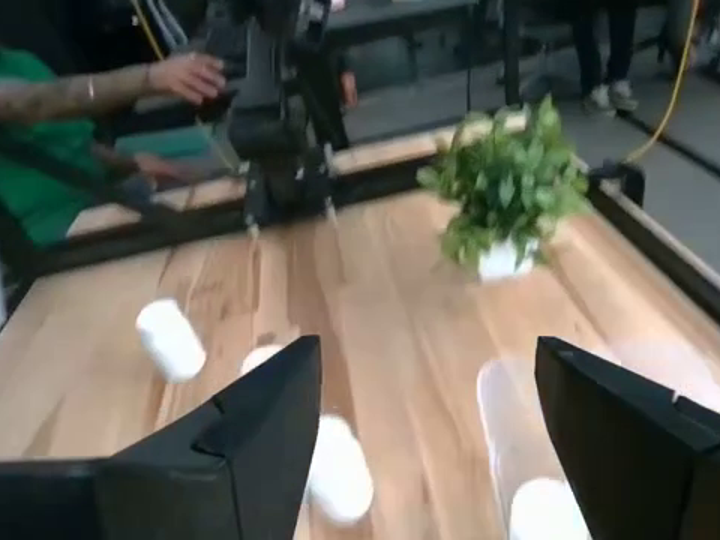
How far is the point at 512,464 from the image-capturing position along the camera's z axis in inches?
13.49

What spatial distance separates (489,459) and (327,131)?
3.128 ft

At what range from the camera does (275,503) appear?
7.5 cm

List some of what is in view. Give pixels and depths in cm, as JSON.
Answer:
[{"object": "table", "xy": [96, 338], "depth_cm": 56.1}]

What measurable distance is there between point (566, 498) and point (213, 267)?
1.640 ft

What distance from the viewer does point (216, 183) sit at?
2.729ft

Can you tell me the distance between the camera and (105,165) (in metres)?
1.560

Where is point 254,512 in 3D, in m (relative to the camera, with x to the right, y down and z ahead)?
(-0.014, 0.033, 0.067)

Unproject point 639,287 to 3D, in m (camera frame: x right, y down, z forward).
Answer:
(0.271, 0.017, 0.452)

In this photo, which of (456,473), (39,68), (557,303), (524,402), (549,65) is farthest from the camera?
(549,65)

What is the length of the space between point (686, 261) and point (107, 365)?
23.32 inches

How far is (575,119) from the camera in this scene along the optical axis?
2.882m

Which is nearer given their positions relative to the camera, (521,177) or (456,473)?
(456,473)

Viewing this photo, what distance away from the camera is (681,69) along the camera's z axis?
2742mm

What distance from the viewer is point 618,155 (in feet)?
7.980

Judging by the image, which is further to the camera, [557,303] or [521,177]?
[557,303]

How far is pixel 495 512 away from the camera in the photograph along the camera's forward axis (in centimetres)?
31.8

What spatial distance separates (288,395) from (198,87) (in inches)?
44.70
